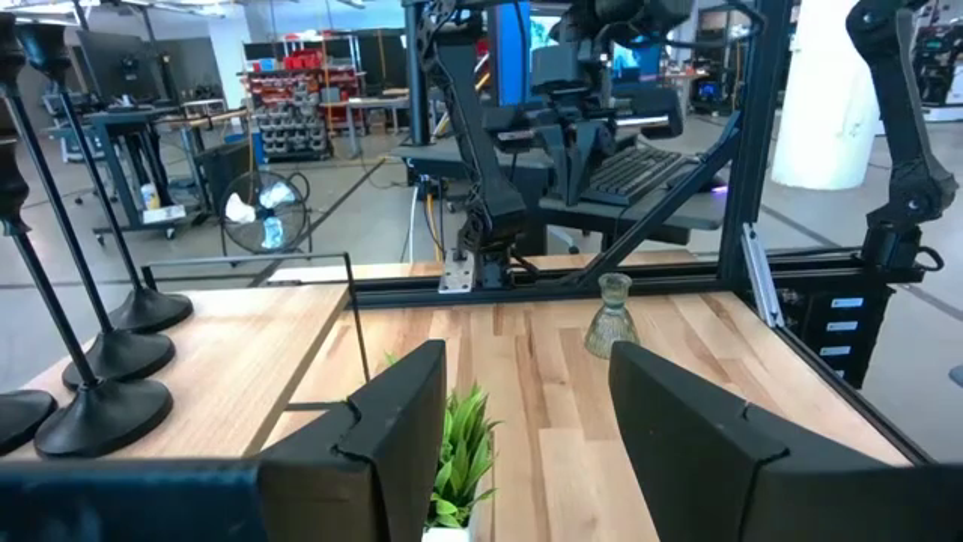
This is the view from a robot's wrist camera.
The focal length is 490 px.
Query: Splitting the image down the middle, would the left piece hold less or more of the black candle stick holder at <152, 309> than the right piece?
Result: More
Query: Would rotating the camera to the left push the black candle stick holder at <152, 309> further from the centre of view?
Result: No
